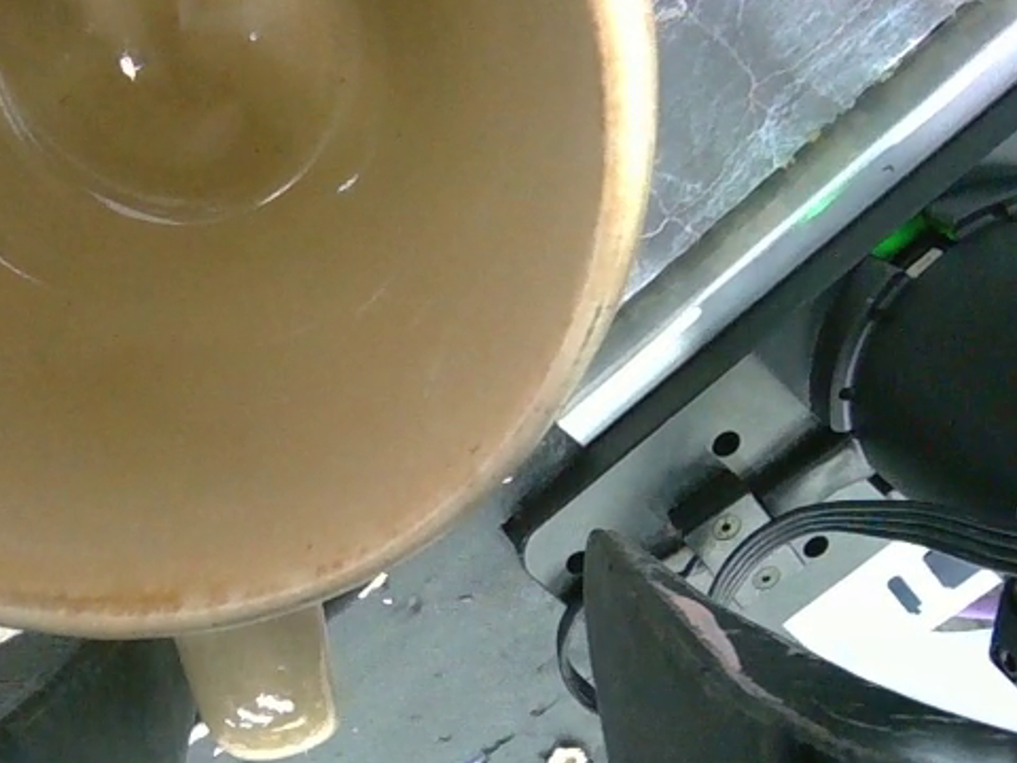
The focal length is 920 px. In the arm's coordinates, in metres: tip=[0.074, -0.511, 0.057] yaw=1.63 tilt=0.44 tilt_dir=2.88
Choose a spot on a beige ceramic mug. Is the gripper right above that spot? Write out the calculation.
Beige ceramic mug: pixel (66, 246)
Going straight down, the gripper lands at: (361, 434)
Gap right in the picture ≈ -0.044 m
Gap up in the picture ≈ 0.051 m
Picture right, in the arm's axes = (cos(yaw), sin(yaw)) = (cos(1.63), sin(1.63)) = (-0.059, 0.998)
Picture up, in the arm's axes = (-sin(yaw), cos(yaw)) = (-0.998, -0.059)
Move = gap right × picture right + gap up × picture up = -0.044 × (-0.059, 0.998) + 0.051 × (-0.998, -0.059) = (-0.048, -0.047) m
New position = tip + move = (0.074, -0.511) + (-0.048, -0.047) = (0.026, -0.558) m
Distance to move = √((-0.048)² + (-0.047)²) = 0.067 m
Lined up (within 0.02 m)? 0.067 ≥ 0.02, so no
